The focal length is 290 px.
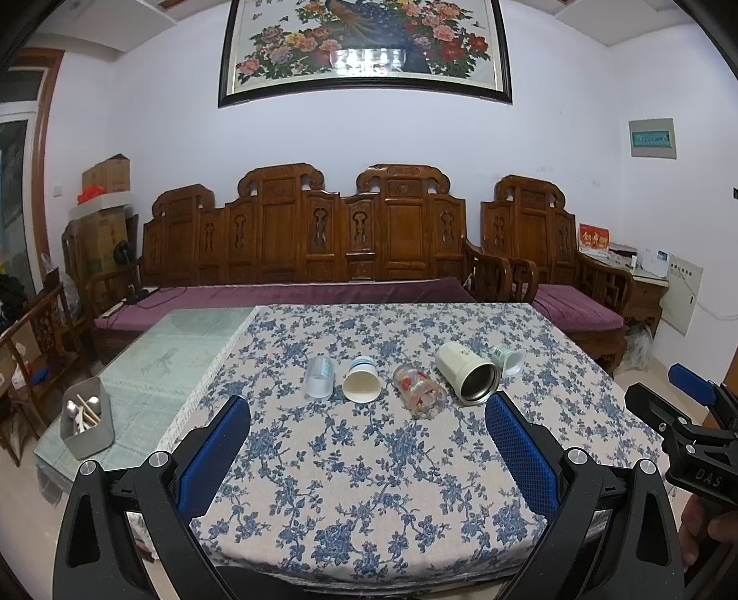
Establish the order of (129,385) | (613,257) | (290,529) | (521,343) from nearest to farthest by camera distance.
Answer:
(290,529)
(129,385)
(521,343)
(613,257)

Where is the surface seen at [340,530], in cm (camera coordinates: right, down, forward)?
(-3.7, 28.9, 28.2)

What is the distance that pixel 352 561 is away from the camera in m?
0.240

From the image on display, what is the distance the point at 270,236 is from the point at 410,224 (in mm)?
800

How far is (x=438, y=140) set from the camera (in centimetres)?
147.9

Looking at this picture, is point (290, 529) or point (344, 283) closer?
point (290, 529)

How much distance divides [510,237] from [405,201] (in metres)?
0.669

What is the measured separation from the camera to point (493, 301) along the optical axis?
1.184 m

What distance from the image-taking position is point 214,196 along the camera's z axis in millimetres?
1582

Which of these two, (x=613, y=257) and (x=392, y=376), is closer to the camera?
(x=392, y=376)

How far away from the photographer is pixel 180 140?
1446mm

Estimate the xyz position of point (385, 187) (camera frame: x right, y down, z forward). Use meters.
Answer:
(0.093, -0.634, 1.554)

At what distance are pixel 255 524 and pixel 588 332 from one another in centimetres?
139.2

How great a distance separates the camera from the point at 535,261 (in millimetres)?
1594

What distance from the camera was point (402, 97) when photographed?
1.396 meters

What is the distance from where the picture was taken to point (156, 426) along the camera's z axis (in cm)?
41.9

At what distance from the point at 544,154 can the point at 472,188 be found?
23.35 inches
